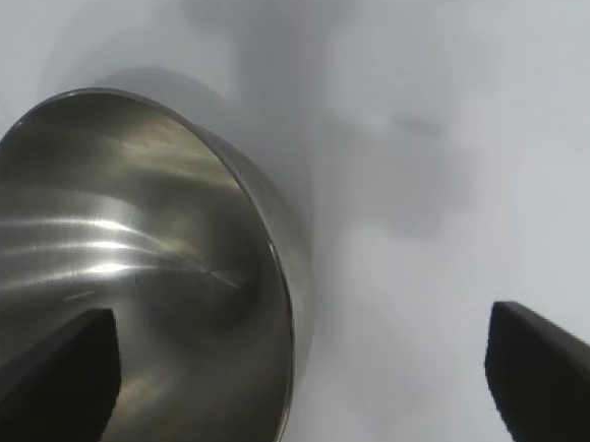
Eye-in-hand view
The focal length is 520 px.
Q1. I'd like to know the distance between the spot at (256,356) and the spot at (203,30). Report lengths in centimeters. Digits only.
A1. 18.7

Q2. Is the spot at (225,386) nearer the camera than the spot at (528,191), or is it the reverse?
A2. spot at (528,191)

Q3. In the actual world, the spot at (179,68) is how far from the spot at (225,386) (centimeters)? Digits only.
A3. 18.4

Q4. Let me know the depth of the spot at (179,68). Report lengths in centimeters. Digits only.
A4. 30.9

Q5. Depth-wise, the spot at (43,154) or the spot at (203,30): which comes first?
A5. spot at (43,154)

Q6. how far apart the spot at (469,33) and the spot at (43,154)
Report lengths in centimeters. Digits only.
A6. 21.3

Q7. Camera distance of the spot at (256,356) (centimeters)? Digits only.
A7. 27.9

